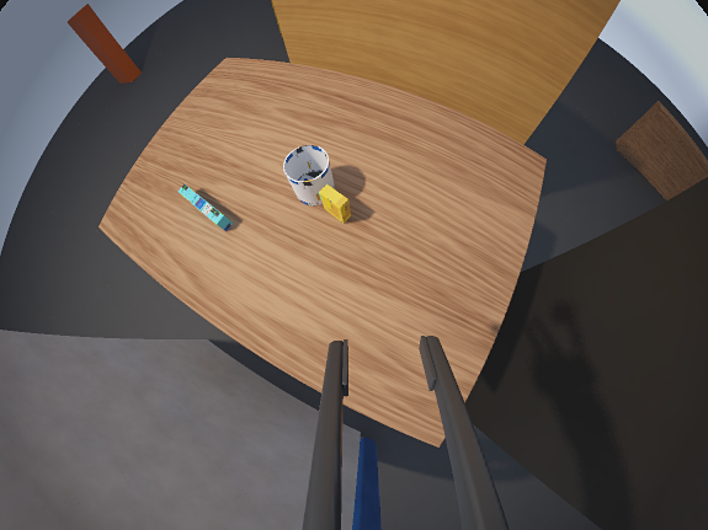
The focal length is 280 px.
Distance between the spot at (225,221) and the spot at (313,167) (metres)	0.15
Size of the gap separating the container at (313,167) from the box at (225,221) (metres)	0.11
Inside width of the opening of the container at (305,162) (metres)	0.05
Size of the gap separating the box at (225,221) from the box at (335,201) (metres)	0.14
